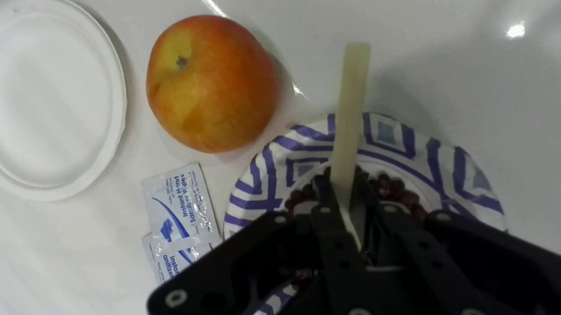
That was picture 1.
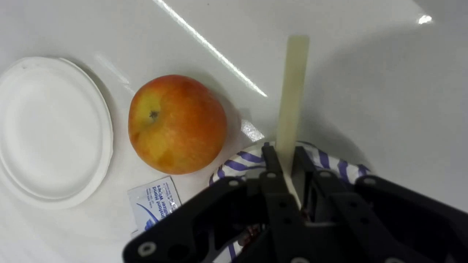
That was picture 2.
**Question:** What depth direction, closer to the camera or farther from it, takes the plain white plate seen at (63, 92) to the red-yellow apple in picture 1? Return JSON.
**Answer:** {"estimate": "closer"}

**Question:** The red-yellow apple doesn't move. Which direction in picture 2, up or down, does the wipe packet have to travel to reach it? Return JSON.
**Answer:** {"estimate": "up"}

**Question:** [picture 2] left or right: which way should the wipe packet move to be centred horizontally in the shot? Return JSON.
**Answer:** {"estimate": "right"}

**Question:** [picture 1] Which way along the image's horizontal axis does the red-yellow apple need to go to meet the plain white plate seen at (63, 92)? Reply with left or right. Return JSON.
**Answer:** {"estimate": "left"}

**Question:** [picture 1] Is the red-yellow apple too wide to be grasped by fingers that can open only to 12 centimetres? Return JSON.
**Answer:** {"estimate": false}

